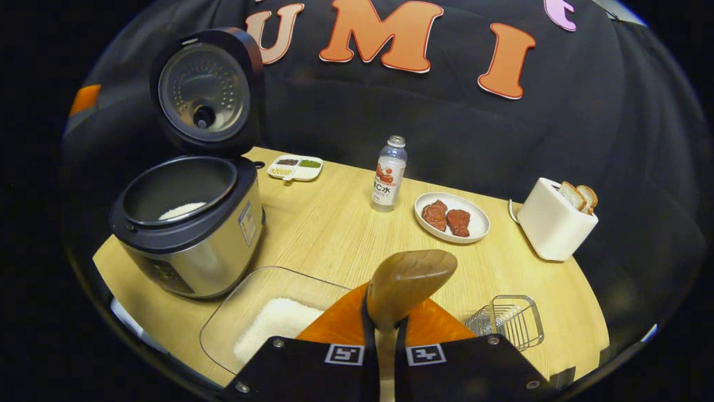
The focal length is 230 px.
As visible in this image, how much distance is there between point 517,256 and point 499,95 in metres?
0.525

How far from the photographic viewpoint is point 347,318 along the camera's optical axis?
0.101 meters

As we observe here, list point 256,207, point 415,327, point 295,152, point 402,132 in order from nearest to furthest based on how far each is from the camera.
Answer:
point 415,327
point 256,207
point 402,132
point 295,152

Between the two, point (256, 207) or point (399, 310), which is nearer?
point (399, 310)

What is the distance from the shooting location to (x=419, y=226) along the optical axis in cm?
49.1

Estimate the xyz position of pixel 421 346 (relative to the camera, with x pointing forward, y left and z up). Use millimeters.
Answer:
(69, -24, -69)

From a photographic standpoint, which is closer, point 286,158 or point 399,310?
point 399,310

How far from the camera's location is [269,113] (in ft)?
2.417

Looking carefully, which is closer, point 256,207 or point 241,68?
point 241,68

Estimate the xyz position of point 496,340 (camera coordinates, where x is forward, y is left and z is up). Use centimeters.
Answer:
(6.0, -5.4, -6.8)

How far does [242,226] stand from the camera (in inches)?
10.63

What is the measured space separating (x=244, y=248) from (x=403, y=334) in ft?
0.859

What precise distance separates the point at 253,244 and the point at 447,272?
30.7cm

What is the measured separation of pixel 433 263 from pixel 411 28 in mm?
706

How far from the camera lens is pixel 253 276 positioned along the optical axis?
0.318 meters

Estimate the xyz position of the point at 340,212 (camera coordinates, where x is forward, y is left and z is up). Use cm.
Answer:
(51.8, 3.9, -3.1)

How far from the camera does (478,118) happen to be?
22.15 inches

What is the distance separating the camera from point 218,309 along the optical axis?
236mm

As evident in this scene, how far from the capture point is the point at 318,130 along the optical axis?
733mm

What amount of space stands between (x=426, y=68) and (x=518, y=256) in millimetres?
628

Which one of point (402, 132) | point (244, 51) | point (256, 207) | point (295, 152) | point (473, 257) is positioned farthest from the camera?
point (295, 152)

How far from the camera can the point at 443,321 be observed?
92 millimetres

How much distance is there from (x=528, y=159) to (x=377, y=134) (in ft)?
1.748
